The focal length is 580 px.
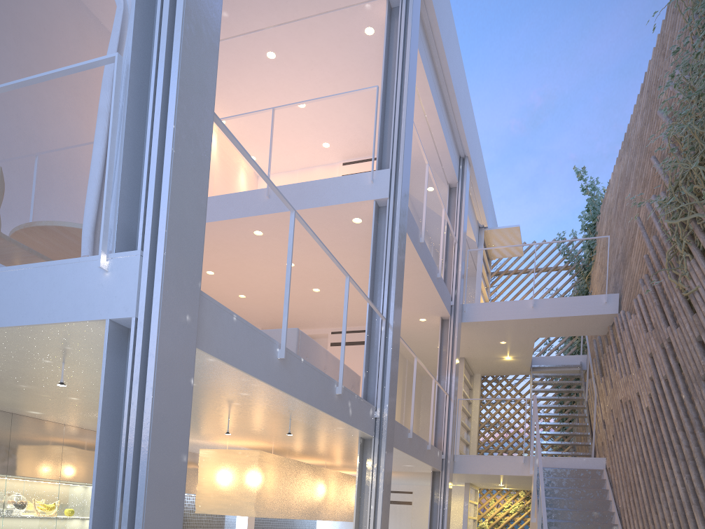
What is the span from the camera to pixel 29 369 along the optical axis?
204 cm

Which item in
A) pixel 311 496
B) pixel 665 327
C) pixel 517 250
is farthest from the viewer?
pixel 517 250

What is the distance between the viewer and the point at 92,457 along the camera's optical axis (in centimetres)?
345

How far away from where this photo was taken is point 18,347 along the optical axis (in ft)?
5.80

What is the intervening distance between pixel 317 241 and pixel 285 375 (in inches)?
23.7

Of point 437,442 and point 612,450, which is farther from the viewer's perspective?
point 437,442

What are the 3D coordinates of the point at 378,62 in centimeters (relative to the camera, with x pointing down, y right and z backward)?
(-120, 17, -450)

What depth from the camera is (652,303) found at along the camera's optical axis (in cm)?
361

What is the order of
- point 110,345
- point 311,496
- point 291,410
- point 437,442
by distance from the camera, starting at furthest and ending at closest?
point 437,442
point 311,496
point 291,410
point 110,345

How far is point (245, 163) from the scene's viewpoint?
556 centimetres

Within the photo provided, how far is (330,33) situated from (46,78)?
2738 mm

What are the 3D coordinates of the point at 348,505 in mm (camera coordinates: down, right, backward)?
(1981, -38, -4680)

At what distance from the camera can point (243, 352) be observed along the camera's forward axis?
1.88 metres

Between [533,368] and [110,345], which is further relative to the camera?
[533,368]

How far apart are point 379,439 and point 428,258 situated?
1739 millimetres

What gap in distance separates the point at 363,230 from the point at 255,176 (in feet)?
6.82

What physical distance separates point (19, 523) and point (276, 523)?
3281 mm

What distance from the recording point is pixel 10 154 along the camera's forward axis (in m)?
3.47

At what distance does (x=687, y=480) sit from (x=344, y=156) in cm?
377

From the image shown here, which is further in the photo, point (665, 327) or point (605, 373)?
point (605, 373)

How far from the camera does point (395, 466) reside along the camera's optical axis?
4.49m

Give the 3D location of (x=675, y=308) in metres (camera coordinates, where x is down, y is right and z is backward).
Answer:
(0.21, 1.65, -3.09)

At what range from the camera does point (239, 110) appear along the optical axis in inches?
197
